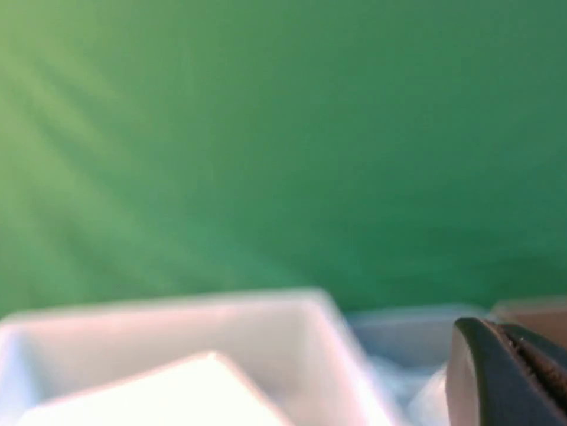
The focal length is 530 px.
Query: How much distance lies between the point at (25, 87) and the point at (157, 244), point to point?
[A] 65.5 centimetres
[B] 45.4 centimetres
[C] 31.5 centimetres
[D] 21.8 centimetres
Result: D
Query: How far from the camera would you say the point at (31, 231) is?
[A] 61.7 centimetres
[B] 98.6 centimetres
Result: A
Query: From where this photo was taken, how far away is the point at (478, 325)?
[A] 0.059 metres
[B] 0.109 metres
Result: B
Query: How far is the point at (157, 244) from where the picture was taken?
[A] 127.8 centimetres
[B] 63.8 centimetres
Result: B
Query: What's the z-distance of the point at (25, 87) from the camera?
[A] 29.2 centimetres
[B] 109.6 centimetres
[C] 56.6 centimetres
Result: C
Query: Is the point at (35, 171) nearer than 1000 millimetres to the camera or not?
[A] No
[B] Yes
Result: B
